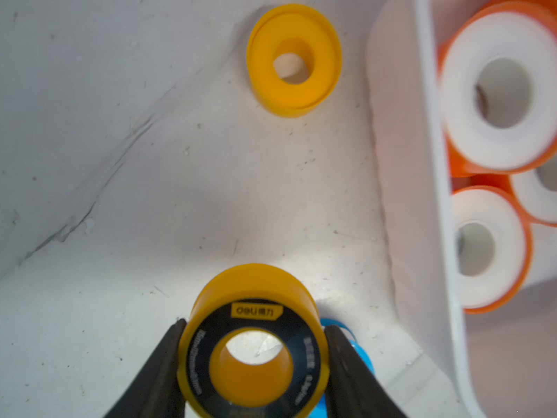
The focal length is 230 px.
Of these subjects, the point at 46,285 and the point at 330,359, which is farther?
the point at 46,285

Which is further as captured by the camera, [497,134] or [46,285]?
[46,285]

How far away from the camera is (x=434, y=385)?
0.593 ft

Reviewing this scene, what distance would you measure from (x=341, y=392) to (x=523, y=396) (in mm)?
134

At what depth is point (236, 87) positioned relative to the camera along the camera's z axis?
0.151 metres

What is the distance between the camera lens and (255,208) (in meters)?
0.157

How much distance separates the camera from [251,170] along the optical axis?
15.5 centimetres

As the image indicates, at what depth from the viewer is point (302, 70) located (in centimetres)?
15.5

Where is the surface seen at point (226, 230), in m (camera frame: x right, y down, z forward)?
(-0.036, 0.013, 0.156)

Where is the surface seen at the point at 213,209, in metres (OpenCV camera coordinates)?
(-0.043, 0.000, 0.154)

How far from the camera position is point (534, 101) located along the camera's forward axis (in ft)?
0.388

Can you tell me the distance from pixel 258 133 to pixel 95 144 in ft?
0.341

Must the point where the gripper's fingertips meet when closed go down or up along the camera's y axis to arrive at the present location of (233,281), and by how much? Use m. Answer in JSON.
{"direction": "up", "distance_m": 0.024}

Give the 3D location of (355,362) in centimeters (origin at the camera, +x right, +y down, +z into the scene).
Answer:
(2.4, 4.5, 7.5)

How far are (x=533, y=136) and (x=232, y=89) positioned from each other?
6.30 inches

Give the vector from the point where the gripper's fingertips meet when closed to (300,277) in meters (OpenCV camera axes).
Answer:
(0.020, -0.005, 0.068)

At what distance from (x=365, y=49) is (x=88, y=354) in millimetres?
261

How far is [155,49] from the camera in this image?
0.470ft

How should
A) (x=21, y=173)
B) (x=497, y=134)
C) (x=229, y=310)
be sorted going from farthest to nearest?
(x=21, y=173)
(x=497, y=134)
(x=229, y=310)

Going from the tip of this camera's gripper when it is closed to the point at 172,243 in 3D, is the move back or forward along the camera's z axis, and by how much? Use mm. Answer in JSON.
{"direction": "forward", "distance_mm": 56}

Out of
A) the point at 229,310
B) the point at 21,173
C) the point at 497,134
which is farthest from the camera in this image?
the point at 21,173

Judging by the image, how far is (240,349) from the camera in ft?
0.530

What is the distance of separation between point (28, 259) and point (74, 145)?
0.247 feet

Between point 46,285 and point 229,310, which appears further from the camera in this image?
point 46,285

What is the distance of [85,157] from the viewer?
142 millimetres

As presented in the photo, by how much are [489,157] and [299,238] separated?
0.346 feet

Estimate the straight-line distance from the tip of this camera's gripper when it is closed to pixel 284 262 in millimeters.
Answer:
68
